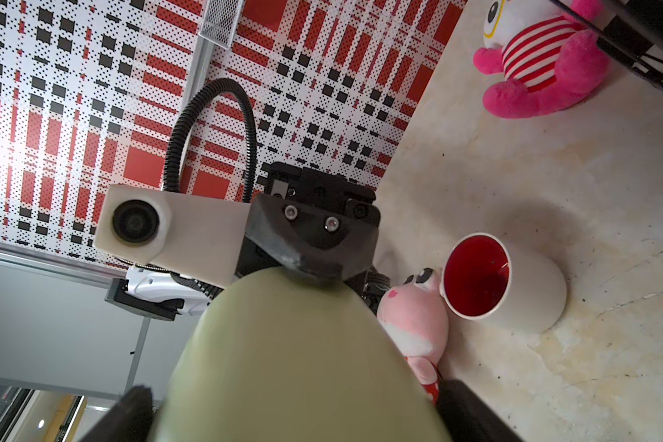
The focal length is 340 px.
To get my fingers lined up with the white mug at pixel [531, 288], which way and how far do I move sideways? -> right: 21.5 cm
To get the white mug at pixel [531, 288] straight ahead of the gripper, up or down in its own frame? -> down
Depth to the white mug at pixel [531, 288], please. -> approx. 31.1 cm
